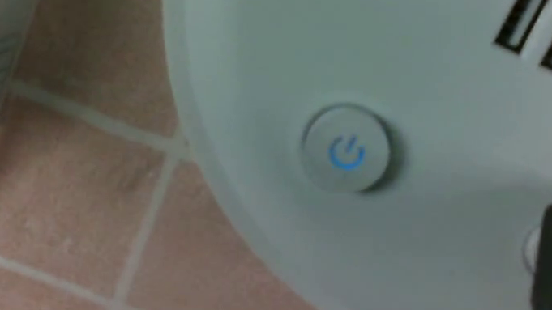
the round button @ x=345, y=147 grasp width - 1.5 cm
